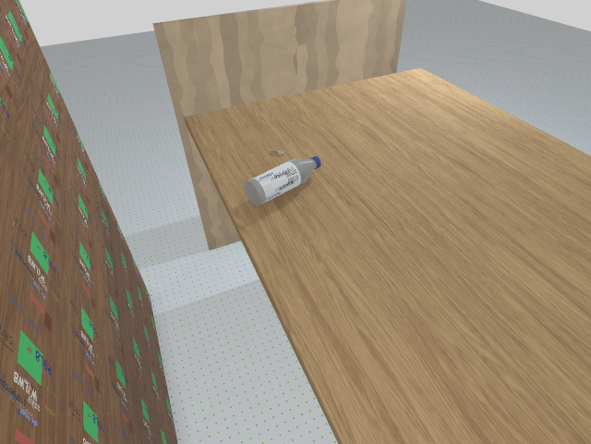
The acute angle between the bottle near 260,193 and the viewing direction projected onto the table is 52 degrees.
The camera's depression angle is 42 degrees.
